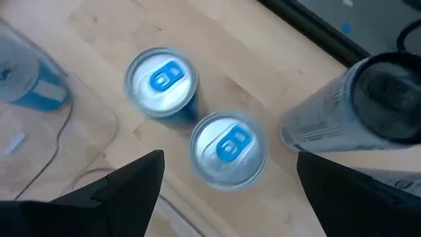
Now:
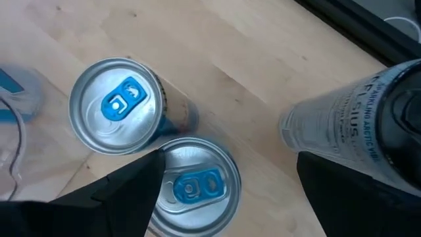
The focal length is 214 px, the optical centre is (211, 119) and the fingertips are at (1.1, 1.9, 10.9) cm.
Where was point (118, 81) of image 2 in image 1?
[164, 63]
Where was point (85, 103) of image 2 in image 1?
[136, 77]
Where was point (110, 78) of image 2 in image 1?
[158, 60]
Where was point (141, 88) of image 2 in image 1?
[181, 69]
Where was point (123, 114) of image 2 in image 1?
[165, 87]
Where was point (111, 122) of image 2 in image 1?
[156, 92]
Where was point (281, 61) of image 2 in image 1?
[281, 74]
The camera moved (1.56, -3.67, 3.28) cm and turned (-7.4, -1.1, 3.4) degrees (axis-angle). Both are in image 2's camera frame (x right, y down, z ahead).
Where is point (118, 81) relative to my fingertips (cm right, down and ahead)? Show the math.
In image 1: (164, 63)
Lens distortion: small
With the camera's turn undone = (164, 63) rotated by (7.4, 1.1, -3.4) degrees = (162, 36)
Shift in y = 36 - 81 = -45 px
Pixels from centre = 36 - 119 = -83 px
Depth = (focal length · move down - pixels from centre · move ahead) / shift = (214 · (-3.67) - (-83) · 3.28) / (-45) = (-785.38 - (-272.24)) / (-45) = -513.14 / (-45) = 11.4 cm
Right of the camera = (x - centre x) · depth / focal length = (118 - 211) · 11.4 / 214 = -5.0 cm
Down from the camera = (y - centre y) · depth / focal length = (81 - 119) · 11.4 / 214 = -2.0 cm
From the fingertips = (right, down, depth) - fingertips = (-5.0, -2.0, 11.4) - (1.1, 1.9, 10.9) = (-6.1, -3.9, 0.5) cm
Would the fingertips close on that exact spot? no
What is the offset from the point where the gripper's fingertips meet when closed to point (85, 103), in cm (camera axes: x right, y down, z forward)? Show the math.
In image 1: (136, 77)
Lens distortion: small
With the camera's turn undone = (136, 77) rotated by (7.4, 1.1, -3.4) degrees = (135, 52)
Shift in y = 52 - 103 = -51 px
Pixels from centre = 52 - 119 = -67 px
Depth = (focal length · move down - pixels from centre · move ahead) / shift = (214 · (-3.67) - (-67) · 3.28) / (-51) = (-785.38 - (-219.76)) / (-51) = -565.62 / (-51) = 11.1 cm
Right of the camera = (x - centre x) · depth / focal length = (85 - 211) · 11.1 / 214 = -6.5 cm
Down from the camera = (y - centre y) · depth / focal length = (103 - 119) · 11.1 / 214 = -0.8 cm
From the fingertips = (right, down, depth) - fingertips = (-6.5, -0.8, 11.1) - (1.1, 1.9, 10.9) = (-7.6, -2.7, 0.2) cm
Would the fingertips close on that exact spot? no
